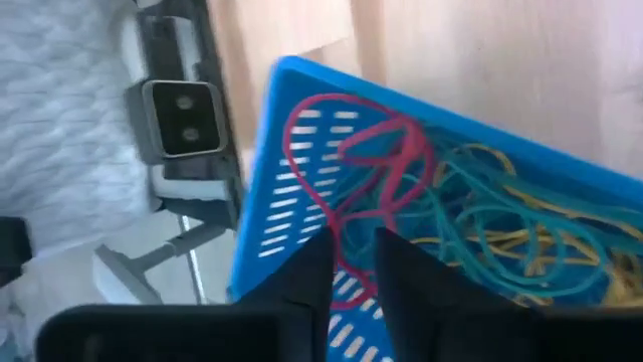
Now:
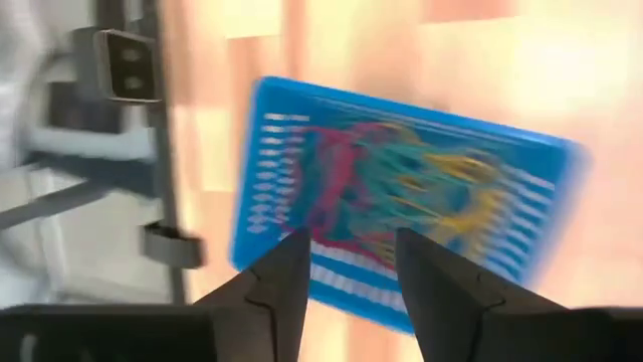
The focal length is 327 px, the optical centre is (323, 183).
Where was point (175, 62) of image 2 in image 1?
[237, 101]
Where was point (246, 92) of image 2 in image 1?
hidden
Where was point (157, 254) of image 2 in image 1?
hidden
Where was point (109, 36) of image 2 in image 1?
[154, 88]
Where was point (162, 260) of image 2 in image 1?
hidden
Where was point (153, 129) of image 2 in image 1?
[225, 179]
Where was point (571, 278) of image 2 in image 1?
out of view
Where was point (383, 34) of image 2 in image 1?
out of view
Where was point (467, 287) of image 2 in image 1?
on the gripper
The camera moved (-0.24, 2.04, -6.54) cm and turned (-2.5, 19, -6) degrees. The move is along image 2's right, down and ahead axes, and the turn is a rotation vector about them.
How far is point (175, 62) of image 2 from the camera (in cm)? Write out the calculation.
Match in image 1: (237, 101)
Lens distortion: small
With the camera's turn undone = (237, 101) rotated by (2.5, -19, 6) degrees = (115, 55)
Shift in x = 115 - 175 = -60 px
Pixels from centre = 115 - 323 = -208 px
Depth = (focal length * move right - pixels from centre * move ahead) / shift = (327 * (-0.24) - (-208) * (-6.54)) / (-60) = (-78.48 - 1360.32) / (-60) = -1438.8 / (-60) = 24.0 cm
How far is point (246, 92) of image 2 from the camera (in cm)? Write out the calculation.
Match in image 1: hidden, so can't triangulate
Depth: about 23.1 cm
